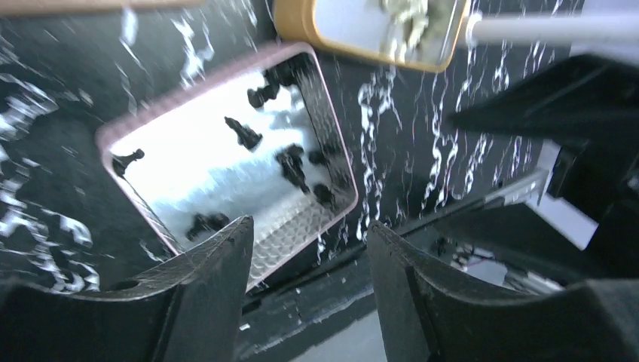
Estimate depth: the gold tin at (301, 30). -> I'd say 0.252 m.
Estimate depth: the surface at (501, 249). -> I'd say 0.217 m.
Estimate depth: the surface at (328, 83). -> I'd say 0.334 m.
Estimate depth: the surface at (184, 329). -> I'd say 0.070 m.
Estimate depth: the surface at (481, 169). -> I'd say 0.584 m.
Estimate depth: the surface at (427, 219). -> I'd say 0.539 m.
